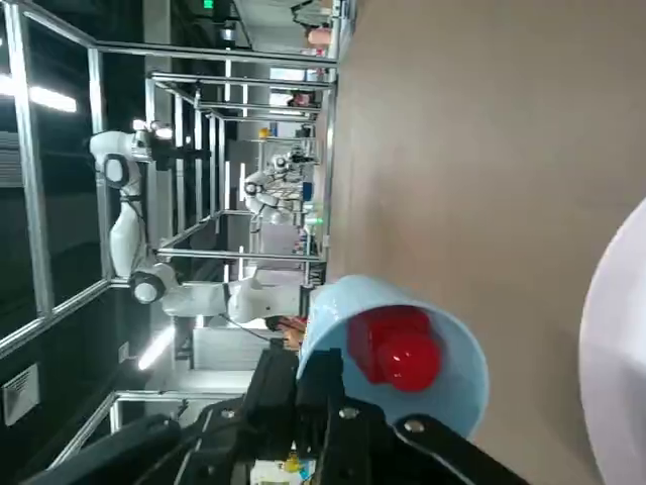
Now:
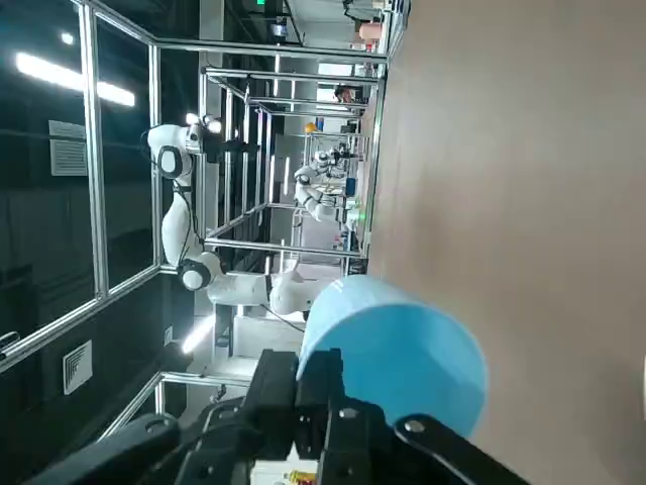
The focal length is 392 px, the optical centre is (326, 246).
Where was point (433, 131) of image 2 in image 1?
[385, 134]
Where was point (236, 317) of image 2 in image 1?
[196, 329]
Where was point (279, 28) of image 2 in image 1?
[228, 33]
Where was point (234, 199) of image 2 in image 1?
[188, 207]
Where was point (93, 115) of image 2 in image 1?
[27, 122]
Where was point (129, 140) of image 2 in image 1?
[70, 149]
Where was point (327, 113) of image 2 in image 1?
[281, 118]
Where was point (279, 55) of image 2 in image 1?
[229, 59]
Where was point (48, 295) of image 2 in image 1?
out of view
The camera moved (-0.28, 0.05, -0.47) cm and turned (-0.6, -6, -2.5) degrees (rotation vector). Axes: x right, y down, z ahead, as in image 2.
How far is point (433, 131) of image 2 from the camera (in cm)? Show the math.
In image 1: (385, 134)
Lens distortion: small
With the camera's turn undone = (385, 134) rotated by (0.6, 6, 2.5) degrees = (433, 131)
Parallax in x = 433 - 433 = 0 px, too small to triangulate
Depth ≈ 77.8 cm
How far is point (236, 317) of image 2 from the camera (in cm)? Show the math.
In image 1: (196, 329)
Lens distortion: small
With the camera's turn undone = (196, 329) rotated by (0.6, 6, 2.5) degrees = (237, 318)
Parallax in x = 237 - 236 = 1 px, too small to triangulate
Depth ≈ 530.5 cm
